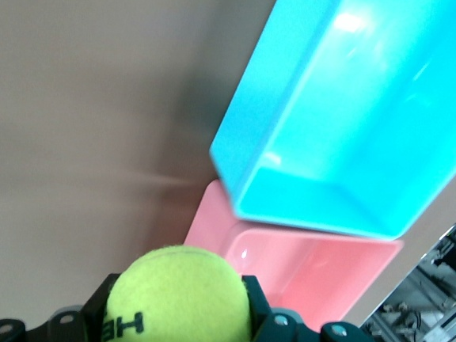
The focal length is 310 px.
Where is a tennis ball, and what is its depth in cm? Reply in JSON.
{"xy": [179, 310], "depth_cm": 11.3}
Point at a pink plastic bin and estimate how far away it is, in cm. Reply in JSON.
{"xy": [314, 275], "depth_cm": 47.8}
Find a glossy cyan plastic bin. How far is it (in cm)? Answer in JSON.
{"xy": [333, 141], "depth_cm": 36.5}
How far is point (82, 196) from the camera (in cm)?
30.1
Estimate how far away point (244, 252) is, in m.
0.428
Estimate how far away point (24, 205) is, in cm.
28.7
